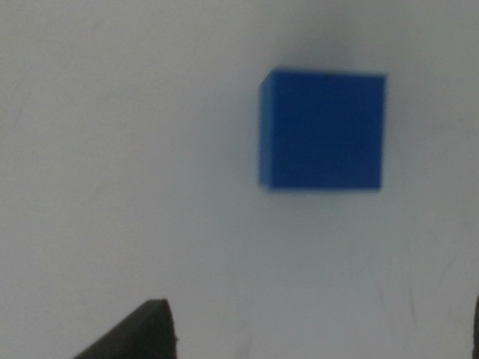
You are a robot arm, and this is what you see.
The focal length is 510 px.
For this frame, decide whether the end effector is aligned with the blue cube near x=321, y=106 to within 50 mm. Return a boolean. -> true
